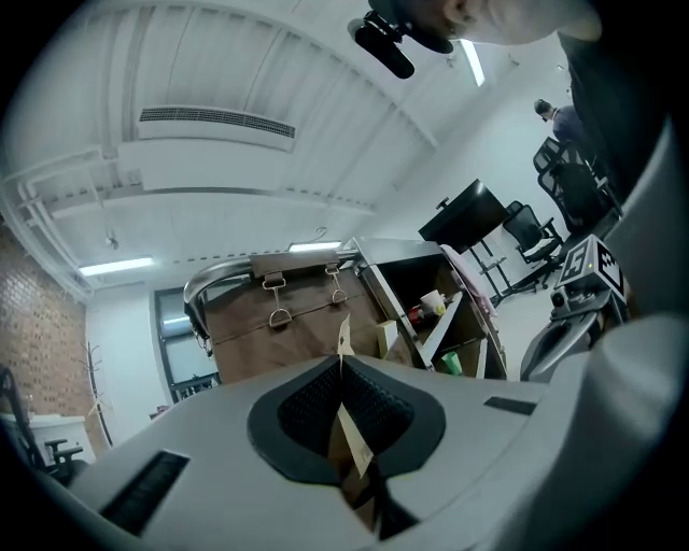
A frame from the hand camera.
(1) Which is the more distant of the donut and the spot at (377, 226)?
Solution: no donut in view
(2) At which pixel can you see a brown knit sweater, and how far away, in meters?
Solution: brown knit sweater not found
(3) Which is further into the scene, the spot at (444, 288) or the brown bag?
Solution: spot at (444, 288)
